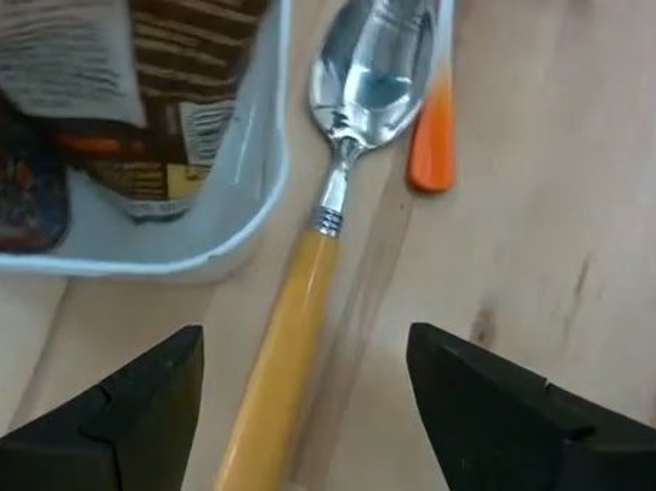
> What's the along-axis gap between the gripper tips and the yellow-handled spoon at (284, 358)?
3.5 centimetres.
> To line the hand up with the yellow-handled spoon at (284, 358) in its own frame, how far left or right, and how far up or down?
Left by 0.4 centimetres, then down by 2.6 centimetres.
